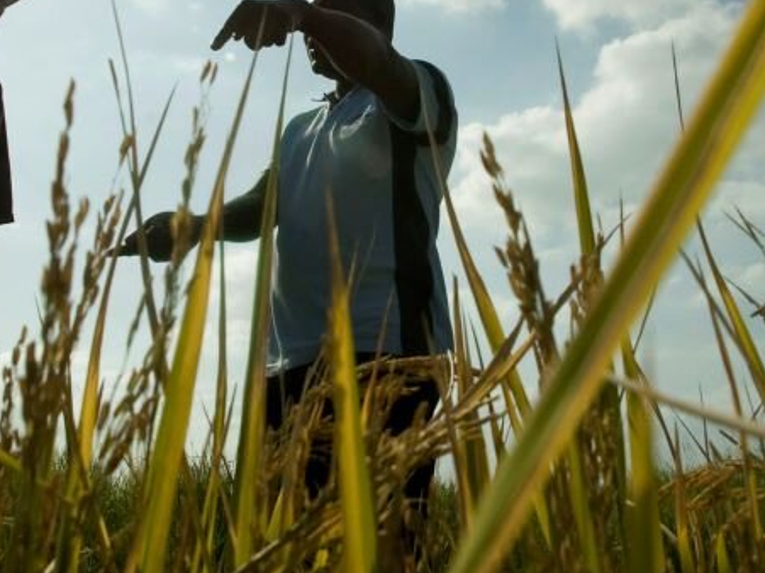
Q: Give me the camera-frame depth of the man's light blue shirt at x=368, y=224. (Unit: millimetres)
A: 2586 mm
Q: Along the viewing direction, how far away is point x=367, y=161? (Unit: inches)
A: 102.4 in
